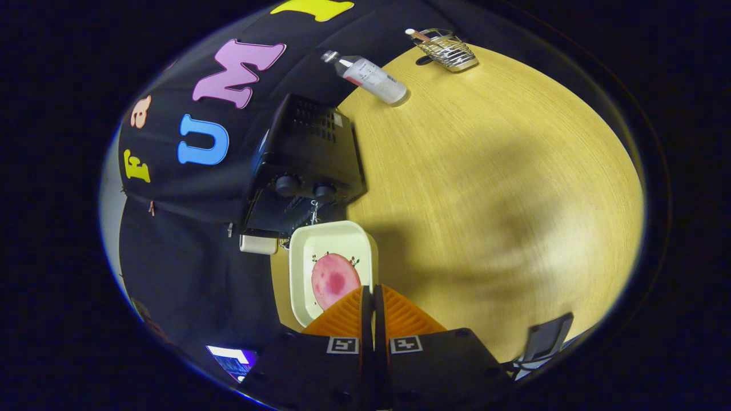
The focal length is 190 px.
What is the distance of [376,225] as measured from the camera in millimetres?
332

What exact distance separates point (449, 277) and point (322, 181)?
239mm

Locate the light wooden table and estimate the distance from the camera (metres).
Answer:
[485, 188], 0.192 metres

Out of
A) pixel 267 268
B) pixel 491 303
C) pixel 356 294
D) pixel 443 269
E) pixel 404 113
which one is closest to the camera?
pixel 356 294

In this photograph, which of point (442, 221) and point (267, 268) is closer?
point (442, 221)

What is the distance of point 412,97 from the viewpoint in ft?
0.942

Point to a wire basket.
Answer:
[448, 50]

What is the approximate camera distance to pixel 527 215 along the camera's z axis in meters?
0.149

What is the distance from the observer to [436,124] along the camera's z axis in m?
0.249

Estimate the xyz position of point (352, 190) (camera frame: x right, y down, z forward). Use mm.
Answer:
(-32, -44, 314)

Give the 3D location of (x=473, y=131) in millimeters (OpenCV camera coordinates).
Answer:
(138, -128, 203)

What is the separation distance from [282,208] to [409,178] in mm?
242

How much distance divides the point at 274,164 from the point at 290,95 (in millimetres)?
235

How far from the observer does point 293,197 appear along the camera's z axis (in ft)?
0.975

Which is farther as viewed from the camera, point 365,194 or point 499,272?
point 365,194

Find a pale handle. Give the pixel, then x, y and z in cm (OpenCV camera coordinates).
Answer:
(258, 244), at (-44.7, 14.1, 63.9)

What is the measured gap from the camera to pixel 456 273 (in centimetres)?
21.4

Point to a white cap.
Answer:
(330, 56)

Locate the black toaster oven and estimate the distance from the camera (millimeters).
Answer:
(311, 148), 265 millimeters

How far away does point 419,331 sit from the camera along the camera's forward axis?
78mm

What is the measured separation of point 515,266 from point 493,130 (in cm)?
19.2

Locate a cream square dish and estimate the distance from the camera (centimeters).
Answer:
[302,251], 22.1 centimeters

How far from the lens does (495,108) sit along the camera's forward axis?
0.173m
